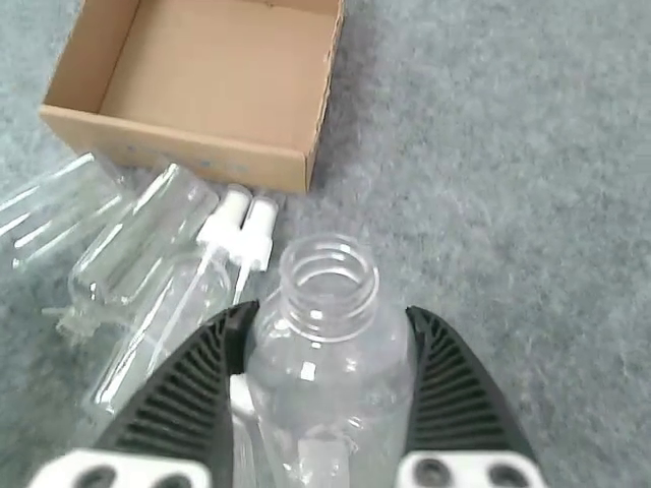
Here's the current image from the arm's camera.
Is the distance from the camera to the point at (x=331, y=52) greater than the distance to the uncapped bottle at (x=328, y=390)? True or false?
Answer:
True
Is the distance from the camera to the point at (x=177, y=218) greater than the distance to the point at (x=360, y=93)? True or false?
Answer:
False
Is the distance from the camera to the point at (x=64, y=227) greater than the distance to the point at (x=594, y=79)? True or false?
Answer:
False
What depth does the camera see the point at (x=302, y=141) at in millimeters? Number only.
Answer:
317
what is distance of the point at (x=168, y=282) to the camera
Measure in millimeters. Number only.
Answer:
279
Distance between the point at (x=64, y=227) and the uncapped bottle at (x=328, y=390) please
Measure in millimeters. Number only.
Answer:
254
